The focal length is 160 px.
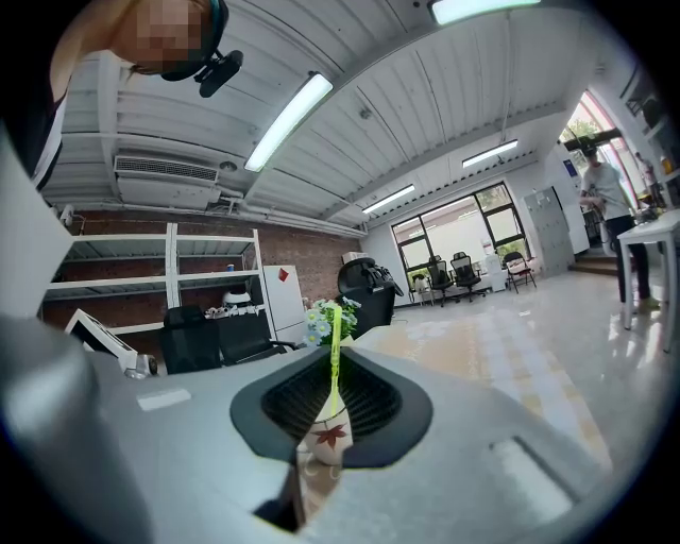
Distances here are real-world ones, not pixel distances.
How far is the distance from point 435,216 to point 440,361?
4677mm

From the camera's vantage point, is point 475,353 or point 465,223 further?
point 465,223

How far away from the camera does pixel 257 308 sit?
168.1cm

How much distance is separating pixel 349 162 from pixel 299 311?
7.921ft

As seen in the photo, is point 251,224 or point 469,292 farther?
point 469,292

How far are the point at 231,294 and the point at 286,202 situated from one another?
6.842ft

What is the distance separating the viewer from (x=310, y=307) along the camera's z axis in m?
3.024

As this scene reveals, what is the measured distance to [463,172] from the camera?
286.3 cm

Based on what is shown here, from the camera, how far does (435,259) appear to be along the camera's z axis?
12.846 ft

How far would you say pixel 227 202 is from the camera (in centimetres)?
217.6

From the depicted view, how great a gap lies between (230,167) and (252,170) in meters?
0.252

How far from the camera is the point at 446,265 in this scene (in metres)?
3.647

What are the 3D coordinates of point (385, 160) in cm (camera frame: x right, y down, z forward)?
(82.1, -184.4, 236.3)

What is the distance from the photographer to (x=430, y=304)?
381.5 centimetres

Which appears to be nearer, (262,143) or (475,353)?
(475,353)

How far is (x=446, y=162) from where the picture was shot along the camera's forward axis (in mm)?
2502

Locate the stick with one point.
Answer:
(335,352)

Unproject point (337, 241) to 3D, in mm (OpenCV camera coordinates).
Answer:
(9, -747, 4309)
